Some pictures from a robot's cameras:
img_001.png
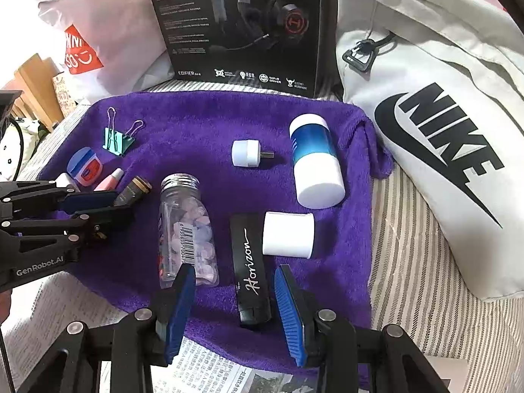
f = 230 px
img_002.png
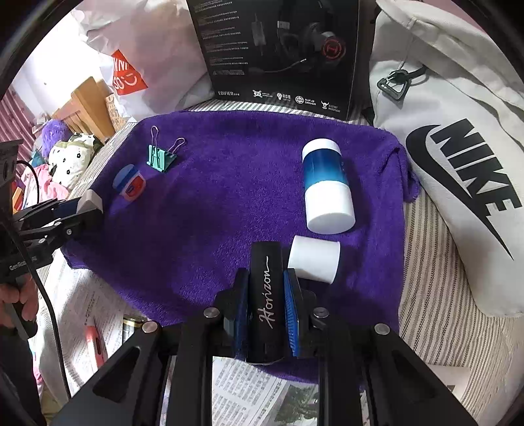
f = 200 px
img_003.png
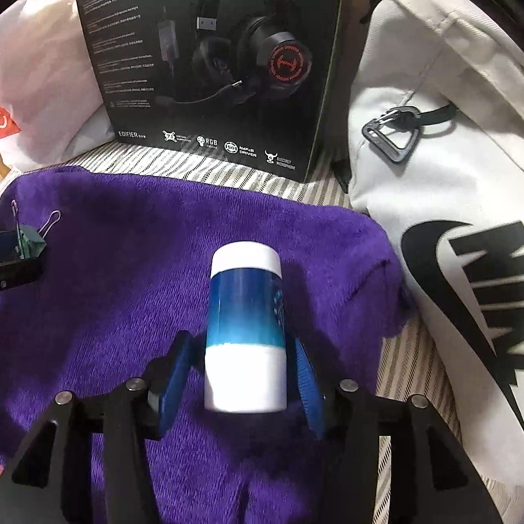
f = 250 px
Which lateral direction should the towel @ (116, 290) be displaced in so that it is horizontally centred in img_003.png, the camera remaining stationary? Right
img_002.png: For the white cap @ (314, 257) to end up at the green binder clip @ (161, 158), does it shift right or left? Left
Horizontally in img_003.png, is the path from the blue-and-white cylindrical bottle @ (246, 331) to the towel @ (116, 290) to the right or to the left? Left
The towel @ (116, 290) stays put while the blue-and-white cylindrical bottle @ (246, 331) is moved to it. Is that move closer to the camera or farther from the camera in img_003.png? Farther
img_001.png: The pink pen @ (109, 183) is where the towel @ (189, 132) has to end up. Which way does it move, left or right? Left
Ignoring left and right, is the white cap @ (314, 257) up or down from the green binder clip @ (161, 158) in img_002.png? Down
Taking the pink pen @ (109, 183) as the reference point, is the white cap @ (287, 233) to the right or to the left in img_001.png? Right
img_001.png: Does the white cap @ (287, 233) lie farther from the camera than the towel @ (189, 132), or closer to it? Closer
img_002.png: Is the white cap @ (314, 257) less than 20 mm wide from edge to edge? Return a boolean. False
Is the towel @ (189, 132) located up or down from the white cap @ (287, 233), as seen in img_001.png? Up
